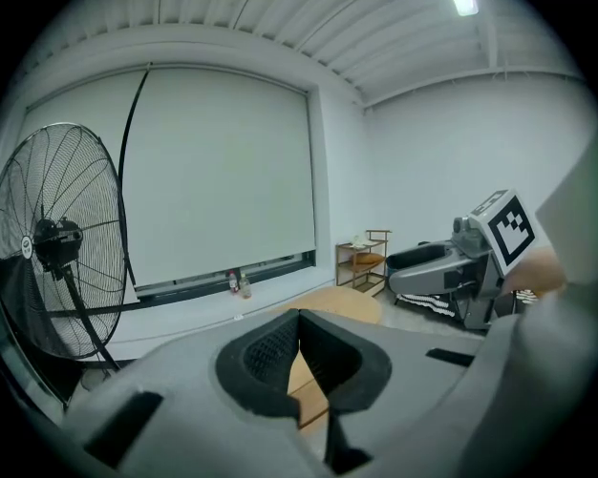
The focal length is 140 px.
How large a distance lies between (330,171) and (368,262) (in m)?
1.116

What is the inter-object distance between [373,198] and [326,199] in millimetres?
984

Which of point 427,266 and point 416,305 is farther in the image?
point 416,305

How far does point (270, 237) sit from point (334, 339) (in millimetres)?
1327

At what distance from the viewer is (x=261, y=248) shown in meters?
1.318

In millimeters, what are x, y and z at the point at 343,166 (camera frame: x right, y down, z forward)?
(517, -851, 1546)

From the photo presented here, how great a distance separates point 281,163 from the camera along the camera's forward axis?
1.338 meters

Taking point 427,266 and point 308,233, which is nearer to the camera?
point 427,266

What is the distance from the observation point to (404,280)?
132 millimetres

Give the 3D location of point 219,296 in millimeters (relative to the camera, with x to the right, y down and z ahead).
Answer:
(-713, 513, 1148)

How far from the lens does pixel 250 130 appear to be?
111.8 centimetres

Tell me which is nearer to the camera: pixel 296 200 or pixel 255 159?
pixel 255 159

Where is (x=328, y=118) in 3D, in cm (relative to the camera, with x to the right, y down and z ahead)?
(33.1, -138.1, 135.8)

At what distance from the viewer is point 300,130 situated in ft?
4.650

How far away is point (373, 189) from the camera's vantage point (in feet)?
6.416

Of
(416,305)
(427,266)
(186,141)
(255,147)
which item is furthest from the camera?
(416,305)

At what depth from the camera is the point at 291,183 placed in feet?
4.704

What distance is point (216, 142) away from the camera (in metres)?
0.973

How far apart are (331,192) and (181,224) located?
139.8 centimetres

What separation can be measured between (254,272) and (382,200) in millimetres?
2011

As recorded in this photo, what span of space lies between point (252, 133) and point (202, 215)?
2.856 feet

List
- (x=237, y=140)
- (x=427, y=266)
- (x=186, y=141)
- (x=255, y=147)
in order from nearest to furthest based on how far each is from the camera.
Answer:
1. (x=427, y=266)
2. (x=186, y=141)
3. (x=237, y=140)
4. (x=255, y=147)

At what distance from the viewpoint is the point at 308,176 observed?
154.6 cm
